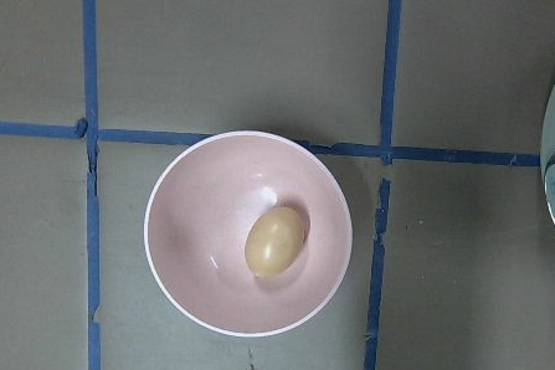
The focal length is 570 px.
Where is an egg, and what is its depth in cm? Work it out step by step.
Position in the image: (273, 243)
Opposite edges: (248, 268), (300, 216)
Span in pixels = sqrt((300 - 248)^2 + (268 - 216)^2) = 74 px
True span: about 5.9 cm
Depth = focal length * true span / span in pixels = 570 * 5.9 / 74 = 45.4 cm
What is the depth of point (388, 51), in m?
0.45
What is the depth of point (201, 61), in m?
0.46
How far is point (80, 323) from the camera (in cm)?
49.5
